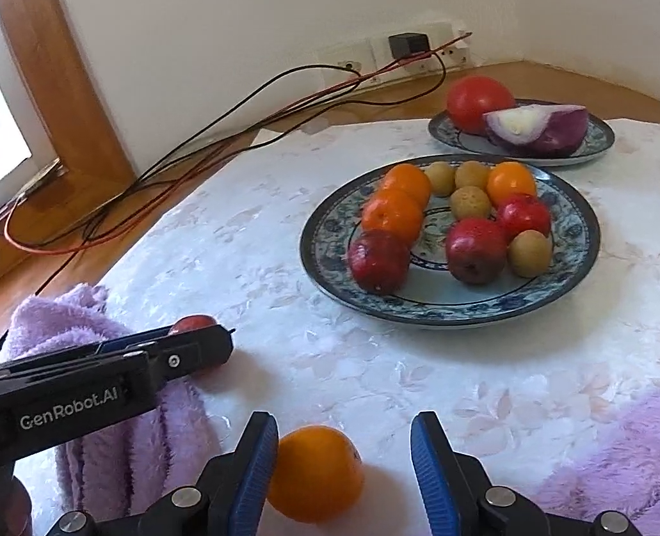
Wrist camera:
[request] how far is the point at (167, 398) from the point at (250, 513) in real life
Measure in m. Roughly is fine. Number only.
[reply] 0.12
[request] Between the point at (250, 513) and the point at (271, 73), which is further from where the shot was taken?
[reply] point at (271, 73)
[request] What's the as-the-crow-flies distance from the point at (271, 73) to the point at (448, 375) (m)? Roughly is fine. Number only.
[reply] 0.55
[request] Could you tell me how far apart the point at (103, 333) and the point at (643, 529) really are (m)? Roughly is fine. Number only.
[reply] 0.29
